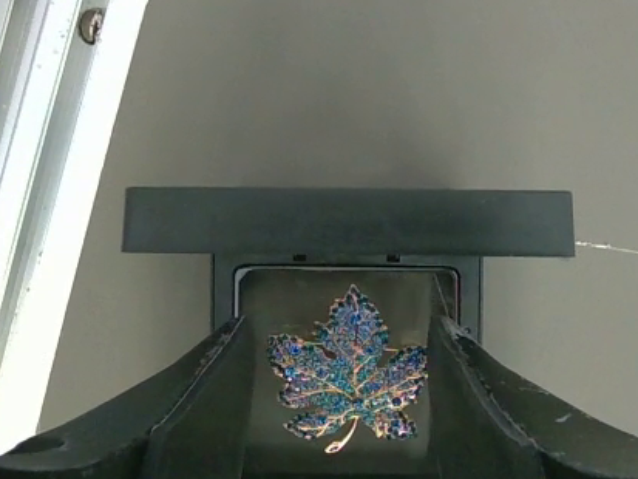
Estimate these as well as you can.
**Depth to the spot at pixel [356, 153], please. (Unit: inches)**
6.6 inches.

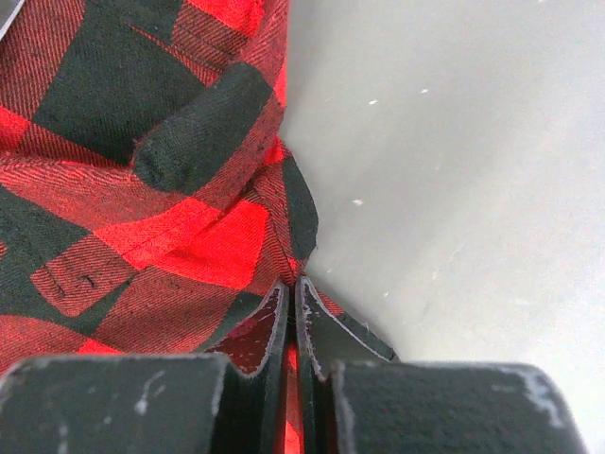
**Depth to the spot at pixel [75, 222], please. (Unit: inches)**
4.9 inches.

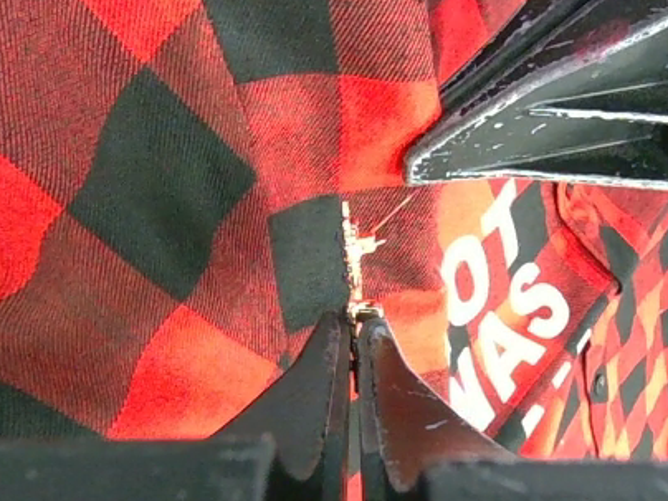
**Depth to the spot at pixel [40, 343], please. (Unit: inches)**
5.3 inches.

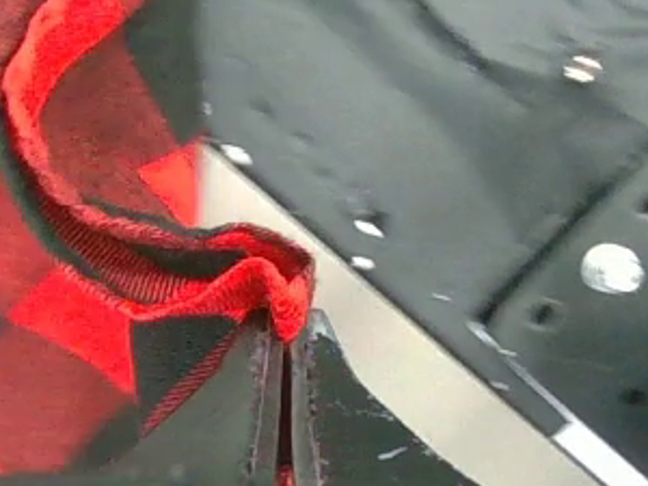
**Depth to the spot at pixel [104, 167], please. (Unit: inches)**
7.6 inches.

